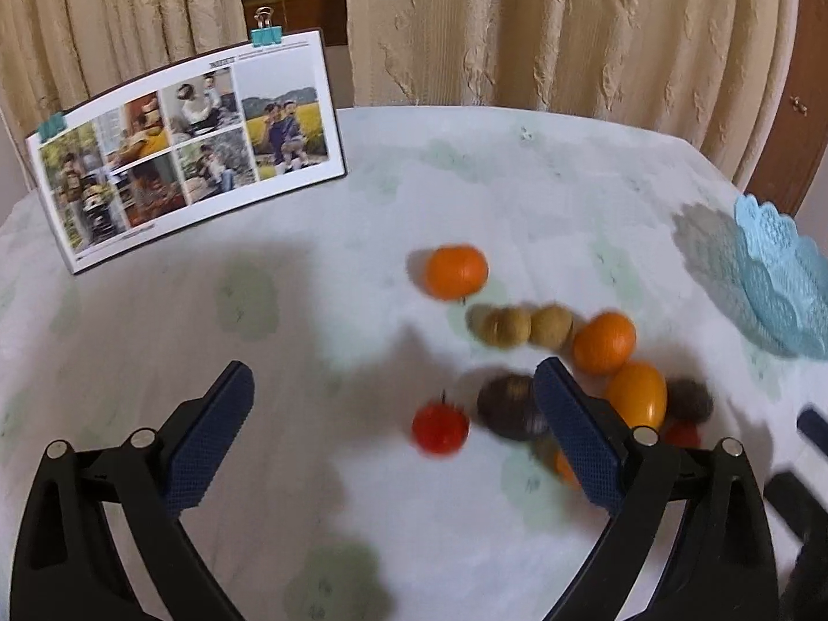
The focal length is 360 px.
Measure the width of the orange from the image. ~38 mm
Which sits closer to the camera, the photo calendar or the tomato, in this frame? The tomato
From this vantage point, how far off is the orange? ~204 mm
